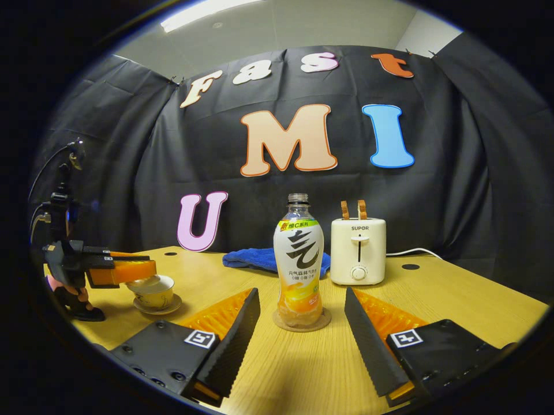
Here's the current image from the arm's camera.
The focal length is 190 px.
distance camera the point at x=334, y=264 38.4 cm
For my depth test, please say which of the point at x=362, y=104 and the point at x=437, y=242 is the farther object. the point at x=362, y=104
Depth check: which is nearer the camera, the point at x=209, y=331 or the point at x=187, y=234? the point at x=209, y=331
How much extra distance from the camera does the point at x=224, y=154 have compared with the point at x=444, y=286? 56.3 cm
